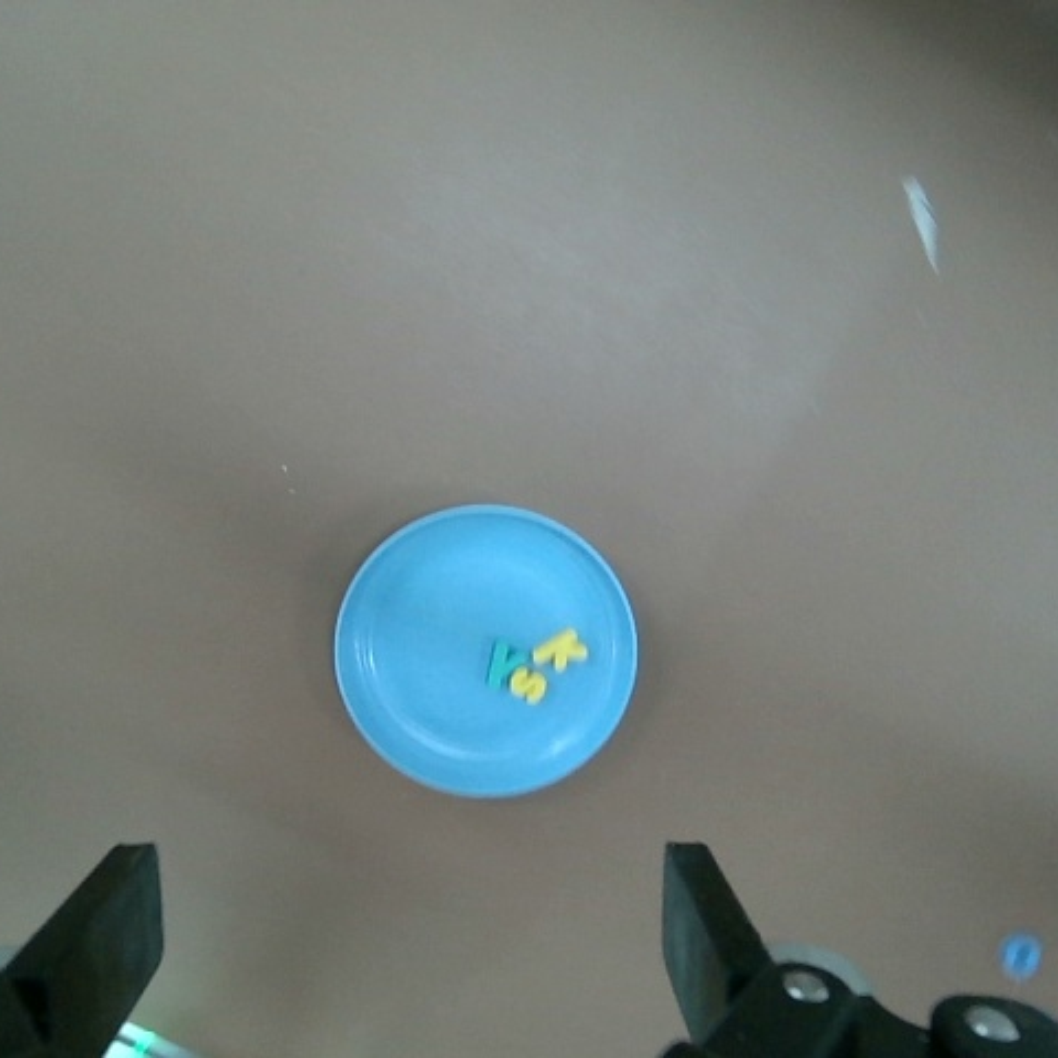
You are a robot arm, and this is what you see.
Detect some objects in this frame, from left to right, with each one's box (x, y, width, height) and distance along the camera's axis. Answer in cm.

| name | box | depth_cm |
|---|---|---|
| blue plate | [335, 507, 302, 291] | 58.3 |
| yellow letter | [509, 668, 38, 37] | 57.9 |
| yellow letter | [531, 628, 58, 44] | 57.9 |

